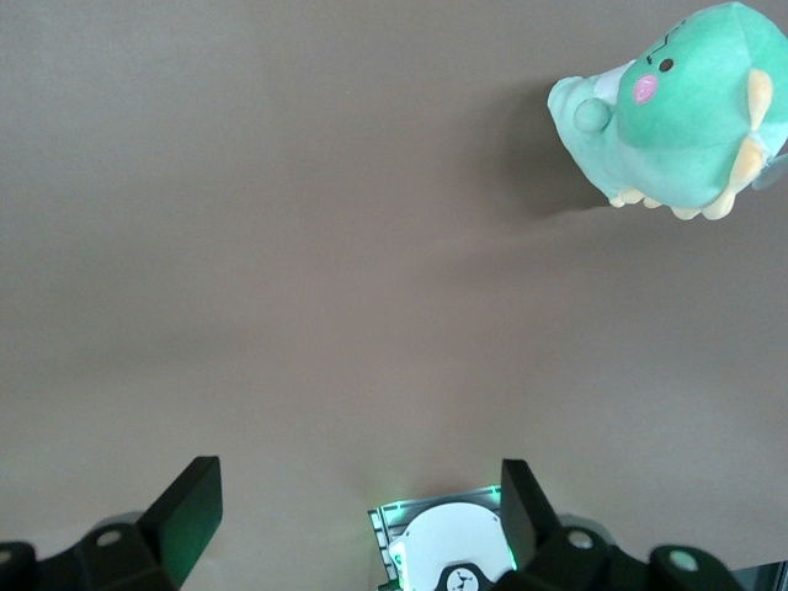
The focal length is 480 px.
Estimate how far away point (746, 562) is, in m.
0.757
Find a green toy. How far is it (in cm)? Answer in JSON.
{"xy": [677, 128], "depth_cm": 30.2}
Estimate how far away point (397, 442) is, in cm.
61.3
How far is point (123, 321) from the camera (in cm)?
51.9
